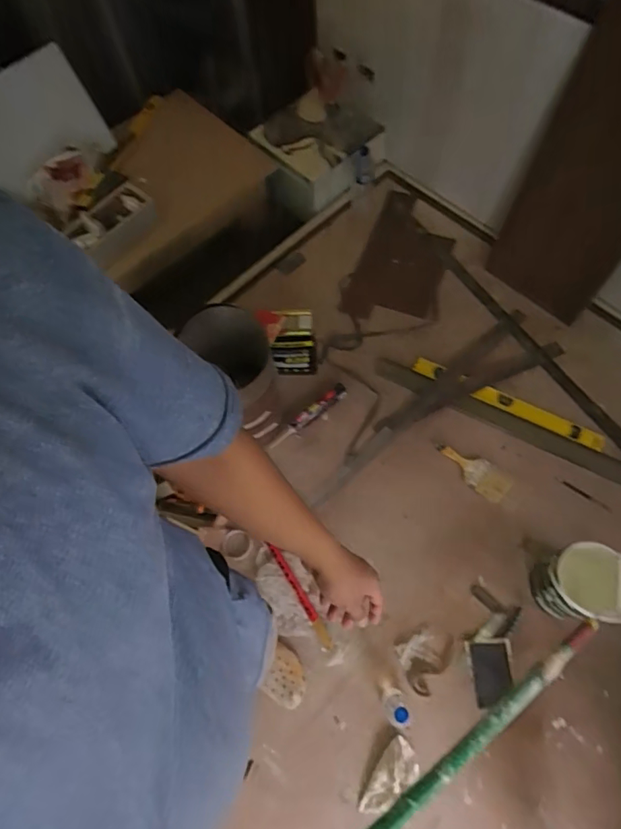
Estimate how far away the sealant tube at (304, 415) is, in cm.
157.6
